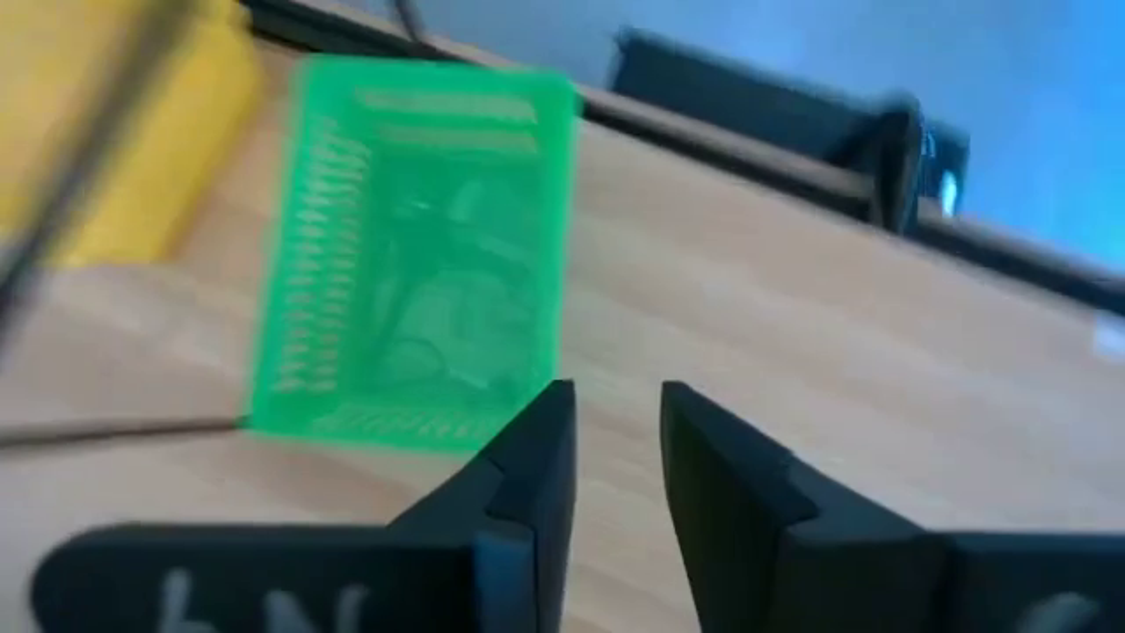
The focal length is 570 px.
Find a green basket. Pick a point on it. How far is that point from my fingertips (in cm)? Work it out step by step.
Where the fingertips would meet: at (611, 414), depth ~ 10.9 cm
Green basket: at (408, 345), depth ~ 28.9 cm
Forward = object depth - fingertip depth = 28.9 - 10.9 = 18.0 cm
Right of the fingertips ~ -8.6 cm
Down from the fingertips ~ -0.4 cm
Distance = sqrt(forward**2 + right**2 + down**2) = sqrt(18.0**2 + (-8.6)**2 + (-0.4)**2) = 20.0 cm
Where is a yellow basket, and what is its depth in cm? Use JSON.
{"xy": [64, 36], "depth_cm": 32.2}
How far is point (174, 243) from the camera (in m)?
0.328
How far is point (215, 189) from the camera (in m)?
0.334
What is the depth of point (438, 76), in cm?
24.3
